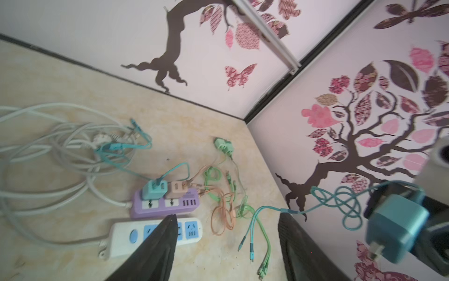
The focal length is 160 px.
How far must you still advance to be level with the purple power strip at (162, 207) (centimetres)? About 18.8 centimetres
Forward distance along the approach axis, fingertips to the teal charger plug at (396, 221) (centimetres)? About 2.9 centimetres
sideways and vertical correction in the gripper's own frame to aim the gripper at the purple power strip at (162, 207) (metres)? Left: 0.142 metres, down: 0.211 metres
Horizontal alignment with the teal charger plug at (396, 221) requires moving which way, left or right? Right
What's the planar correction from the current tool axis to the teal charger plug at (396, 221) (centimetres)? Right: 15.2 centimetres, down: 4.1 centimetres
